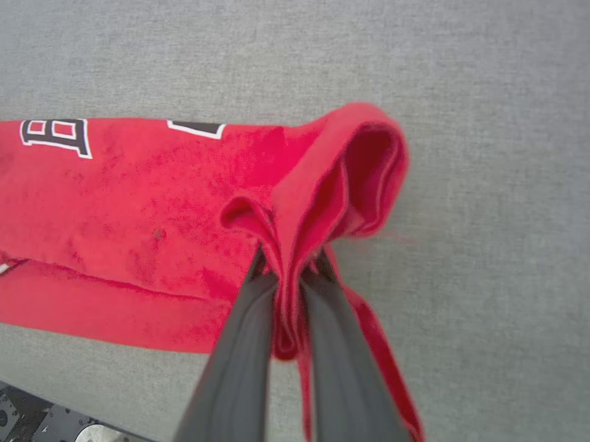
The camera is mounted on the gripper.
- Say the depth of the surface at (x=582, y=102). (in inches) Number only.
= 5.7
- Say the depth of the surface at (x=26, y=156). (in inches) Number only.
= 7.7
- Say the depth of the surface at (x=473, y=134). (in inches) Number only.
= 5.9
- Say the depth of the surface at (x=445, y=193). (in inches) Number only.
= 5.9
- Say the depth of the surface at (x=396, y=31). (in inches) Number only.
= 6.4
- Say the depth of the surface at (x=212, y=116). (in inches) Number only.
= 6.9
